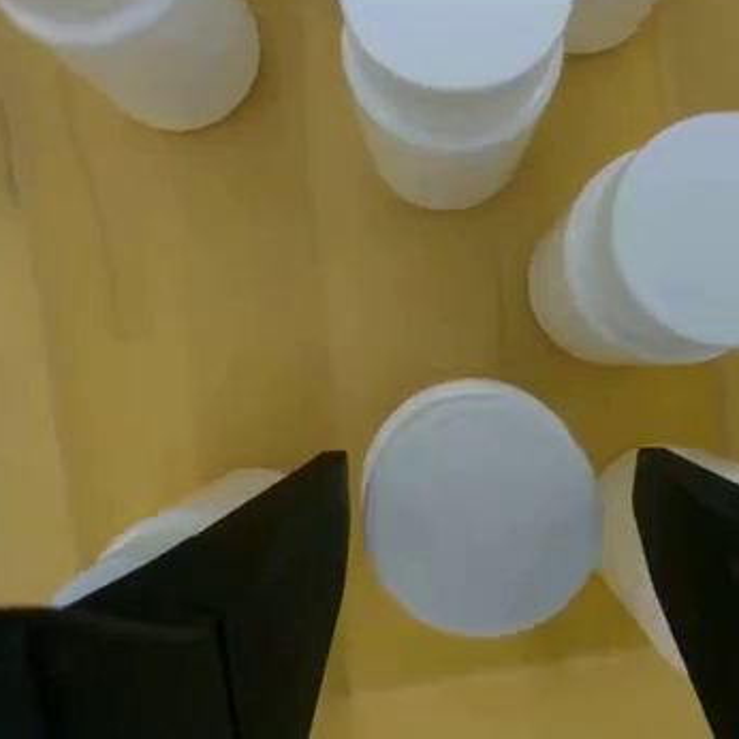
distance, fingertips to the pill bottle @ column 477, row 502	1 cm
